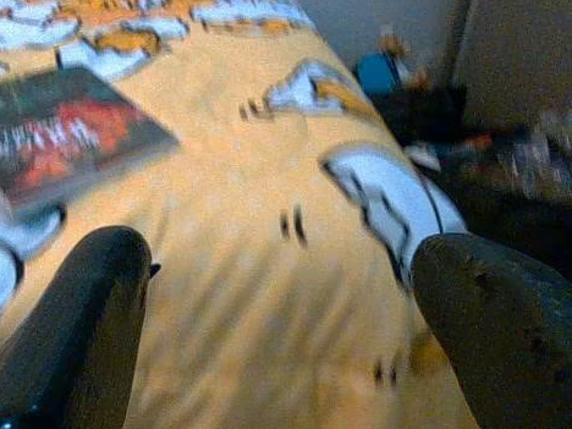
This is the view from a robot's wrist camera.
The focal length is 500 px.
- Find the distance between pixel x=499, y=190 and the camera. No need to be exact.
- ~92 cm
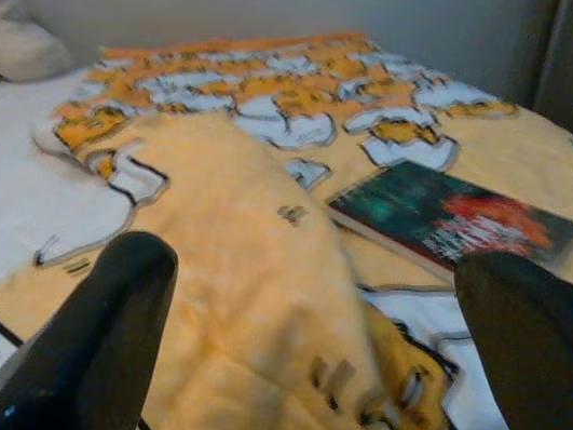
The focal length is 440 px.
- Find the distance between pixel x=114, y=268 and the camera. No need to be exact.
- ~8 cm
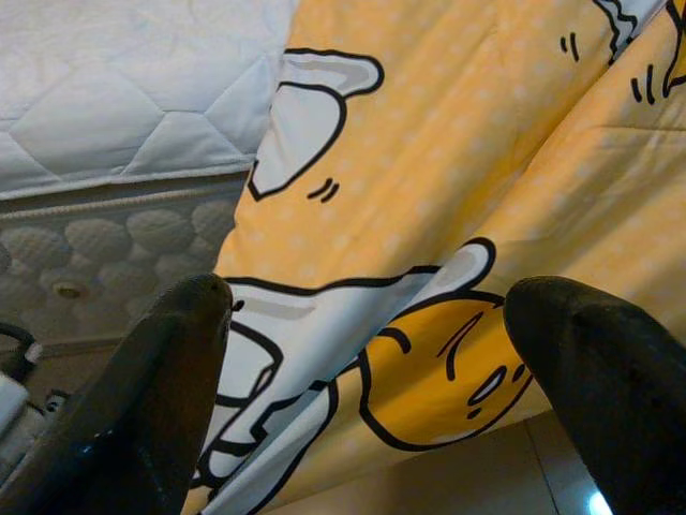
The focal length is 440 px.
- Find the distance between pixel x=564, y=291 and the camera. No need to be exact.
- ~9 cm
